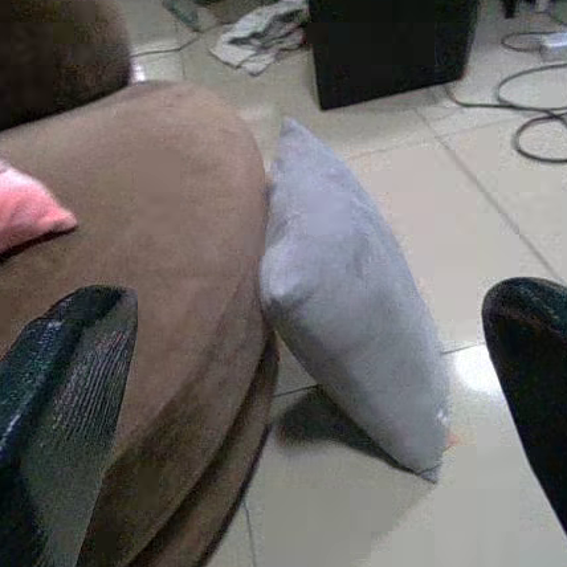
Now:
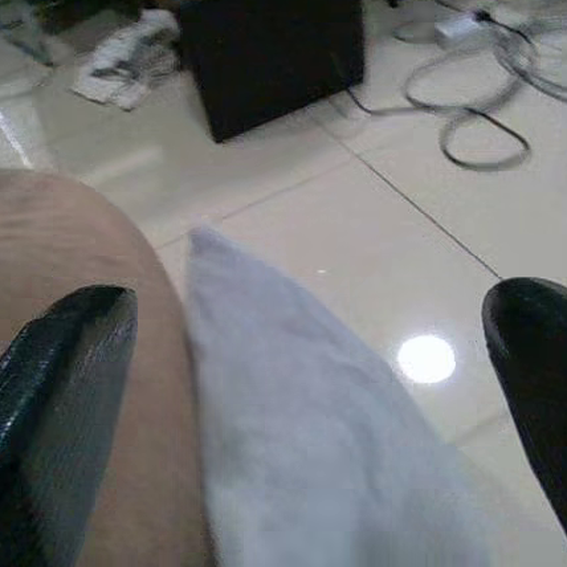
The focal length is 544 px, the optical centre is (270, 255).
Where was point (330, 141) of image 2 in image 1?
[418, 122]
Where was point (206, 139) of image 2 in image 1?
[312, 107]
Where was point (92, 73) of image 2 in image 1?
[229, 40]
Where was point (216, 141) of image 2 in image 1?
[321, 109]
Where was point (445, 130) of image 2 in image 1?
[523, 127]
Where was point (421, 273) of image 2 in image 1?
[467, 234]
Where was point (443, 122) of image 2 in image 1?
[523, 120]
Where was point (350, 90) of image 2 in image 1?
[447, 84]
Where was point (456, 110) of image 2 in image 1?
[538, 112]
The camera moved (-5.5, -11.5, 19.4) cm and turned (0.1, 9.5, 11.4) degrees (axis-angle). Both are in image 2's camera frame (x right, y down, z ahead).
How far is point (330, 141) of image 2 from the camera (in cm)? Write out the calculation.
Same point in image 1: (418, 122)
Lens distortion: small
With the camera's turn undone = (418, 122) rotated by (-0.1, -9.5, -11.4) degrees = (297, 109)
Parallax in x = 297 - 330 = -33 px
Pixels from centre = 297 - 270 = 27 px
Depth = (focal length * move right - pixels from centre * move ahead) / parallax = (544 * (-5.5) - 27 * 19.4) / (-33) = (-2992 - 523.8) / (-33) = -3515.8 / (-33) = 106.5 cm
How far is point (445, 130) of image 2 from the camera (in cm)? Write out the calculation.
Same point in image 1: (523, 127)
Lens distortion: small
With the camera's turn undone = (523, 127) rotated by (-0.1, -9.5, -11.4) degrees = (393, 99)
Parallax in x = 393 - 445 = -52 px
Pixels from centre = 393 - 270 = 123 px
Depth = (focal length * move right - pixels from centre * move ahead) / parallax = (544 * (-5.5) - 123 * 19.4) / (-52) = (-2992 - 2386.2) / (-52) = -5378.2 / (-52) = 103.4 cm
